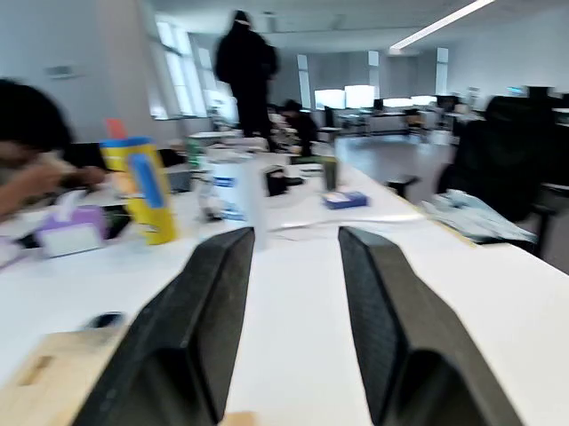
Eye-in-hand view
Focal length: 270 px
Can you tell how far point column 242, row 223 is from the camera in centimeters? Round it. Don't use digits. Forty-seven centimetres
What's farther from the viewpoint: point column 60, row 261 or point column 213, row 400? Point column 60, row 261
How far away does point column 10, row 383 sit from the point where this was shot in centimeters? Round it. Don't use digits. Twenty-six centimetres
